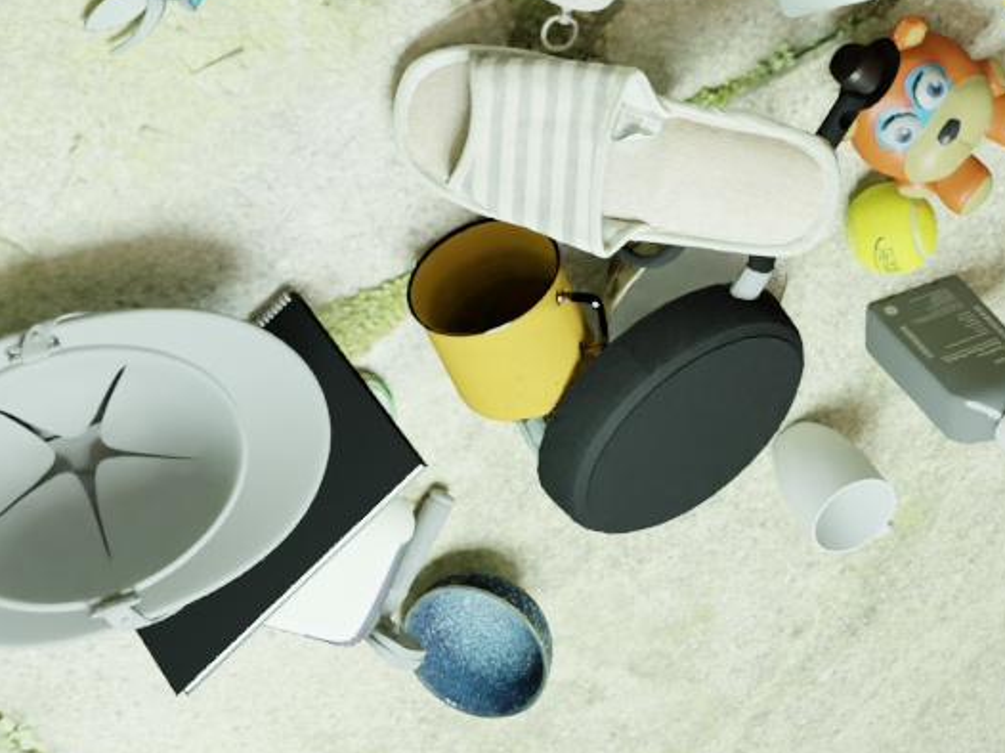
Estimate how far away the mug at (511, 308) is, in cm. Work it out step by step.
Edge pixels: (448, 233), (552, 411)
True size ≈ 13.1 cm
Size in the image = √((552 - 448)² + (411 - 233)²) = 206 px
Focal length ≈ 1750 px
Depth = focal length · true size / size in the image = 1750 · 13.1 / 206 = 111.3 cm
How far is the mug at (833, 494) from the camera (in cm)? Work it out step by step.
Edge pixels: (786, 427), (876, 538)
True size ≈ 11.0 cm
Size in the image = √((876 - 786)² + (538 - 427)²) = 143 px
Depth = focal length · true size / size in the image = 1750 · 11.0 / 143 = 134.6 cm
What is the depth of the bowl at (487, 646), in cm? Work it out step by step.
Edge pixels: (404, 633), (551, 634)
True size ≈ 10.8 cm
Size in the image = √((551 - 404)² + (634 - 633)²) = 147 px
Depth = focal length · true size / size in the image = 1750 · 10.8 / 147 = 128.6 cm
